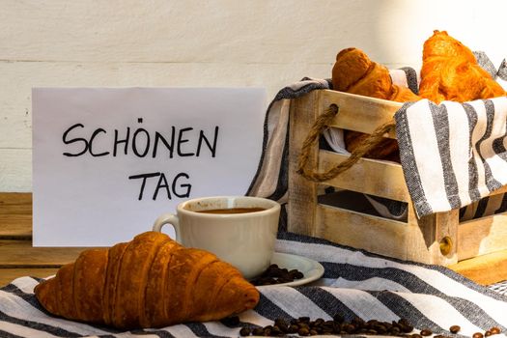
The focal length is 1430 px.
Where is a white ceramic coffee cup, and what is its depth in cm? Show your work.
Location: (228, 230)
Opposite edges: (160, 215), (274, 240)
Size in pixels = √((274 − 160)² + (240 − 215)²) = 117 px
True size ≈ 11.0 cm
Depth = focal length × true size ÷ size in pixels = 1430 × 11.0 ÷ 117 = 134.4 cm
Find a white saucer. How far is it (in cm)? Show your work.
Location: (300, 266)
Opposite edges: (271, 263), (323, 272)
Size in pixels = √((323 − 271)² + (272 − 263)²) = 53 px
True size ≈ 5.2 cm
Depth = focal length × true size ÷ size in pixels = 1430 × 5.2 ÷ 53 = 140.3 cm
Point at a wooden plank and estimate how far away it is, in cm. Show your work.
Location: (295, 180)
Opposite edges: (300, 233), (304, 96)
Size in pixels = √((304 − 300)² + (233 − 96)²) = 137 px
True size ≈ 14.7 cm
Depth = focal length × true size ÷ size in pixels = 1430 × 14.7 ÷ 137 = 153.4 cm
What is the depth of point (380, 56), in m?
2.050
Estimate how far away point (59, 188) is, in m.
1.582
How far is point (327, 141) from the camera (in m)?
1.504
